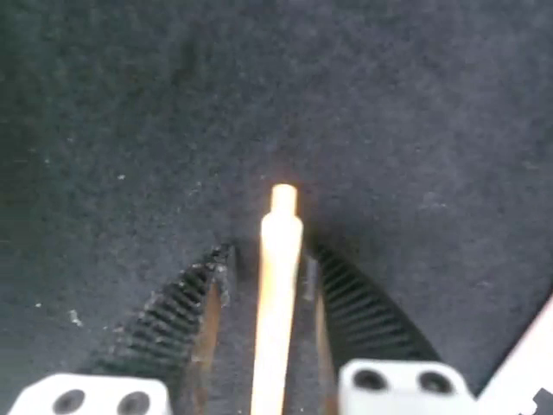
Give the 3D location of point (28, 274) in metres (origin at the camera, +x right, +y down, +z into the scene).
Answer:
(-0.079, 0.023, 0.128)

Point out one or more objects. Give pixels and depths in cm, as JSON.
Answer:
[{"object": "orange pen", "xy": [281, 251], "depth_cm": 11.4}]

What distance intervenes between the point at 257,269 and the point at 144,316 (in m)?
0.04

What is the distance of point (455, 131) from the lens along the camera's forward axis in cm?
9.7

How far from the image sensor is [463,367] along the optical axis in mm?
136

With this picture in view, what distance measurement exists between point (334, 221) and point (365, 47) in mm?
46

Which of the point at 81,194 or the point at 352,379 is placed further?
the point at 81,194

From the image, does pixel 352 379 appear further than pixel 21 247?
No

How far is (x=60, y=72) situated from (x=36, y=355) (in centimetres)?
11.0

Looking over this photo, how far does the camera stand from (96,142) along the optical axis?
105mm

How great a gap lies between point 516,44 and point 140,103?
0.291 ft

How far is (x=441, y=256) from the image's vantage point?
11.5 cm

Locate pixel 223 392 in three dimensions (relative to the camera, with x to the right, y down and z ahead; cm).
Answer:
(-1.9, 7.5, 15.6)

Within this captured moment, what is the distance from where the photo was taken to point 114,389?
7.5 centimetres

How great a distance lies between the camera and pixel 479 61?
9.0 centimetres

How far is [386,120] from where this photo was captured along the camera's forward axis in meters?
0.10

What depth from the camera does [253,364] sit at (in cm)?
14.9
